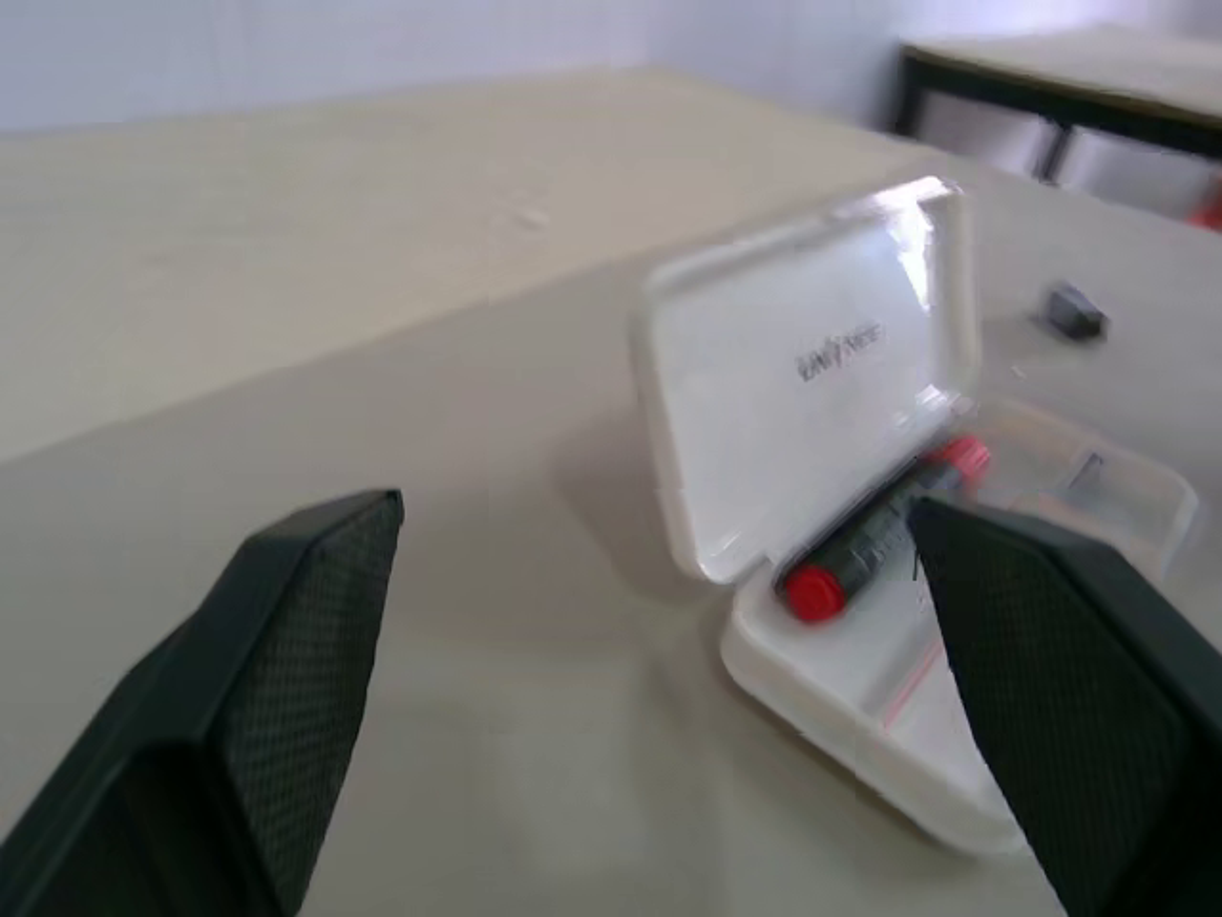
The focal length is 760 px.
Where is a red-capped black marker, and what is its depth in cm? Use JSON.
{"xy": [821, 583], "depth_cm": 21.4}
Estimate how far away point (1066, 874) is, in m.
0.069
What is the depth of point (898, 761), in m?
0.175
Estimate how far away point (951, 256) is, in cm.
28.4
